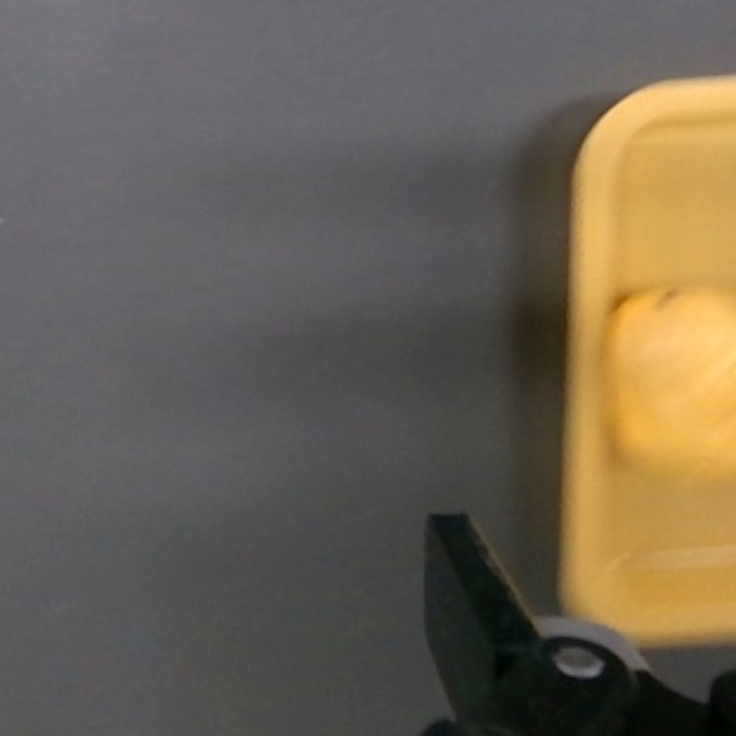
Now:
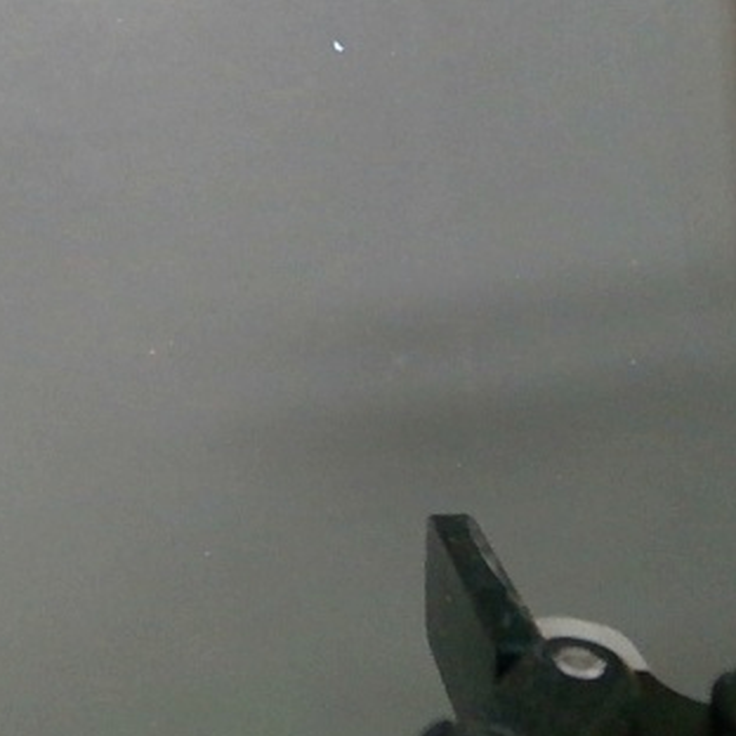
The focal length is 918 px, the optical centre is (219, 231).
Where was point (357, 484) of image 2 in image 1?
[10, 735]
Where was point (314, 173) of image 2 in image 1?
out of view
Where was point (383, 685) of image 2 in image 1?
out of view
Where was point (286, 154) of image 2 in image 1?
out of view
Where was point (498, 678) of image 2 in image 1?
on the gripper
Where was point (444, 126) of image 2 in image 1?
[126, 326]
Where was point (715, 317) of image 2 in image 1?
hidden
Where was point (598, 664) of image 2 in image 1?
on the gripper
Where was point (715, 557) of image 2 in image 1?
out of view
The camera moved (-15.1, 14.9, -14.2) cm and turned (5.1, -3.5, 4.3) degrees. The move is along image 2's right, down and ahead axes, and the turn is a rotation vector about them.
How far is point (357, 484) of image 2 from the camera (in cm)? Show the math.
Same point in image 1: (10, 735)
Lens distortion: small
With the camera's turn undone = (10, 735) rotated by (-5.1, 3.5, -4.3) degrees = (101, 854)
Parallax in y = 854 - 484 = 370 px
Pixels from centre = 854 - 231 = 623 px
Depth = (focal length * move down - pixels from centre * move ahead) / parallax = (918 * 14.9 - 623 * (-14.2)) / 370 = (13678.2 - (-8846.6)) / 370 = 22524.8 / 370 = 60.9 cm
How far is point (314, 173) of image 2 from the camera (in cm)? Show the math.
Same point in image 1: out of view, so can't triangulate
Depth by eye ≈ 57.2 cm
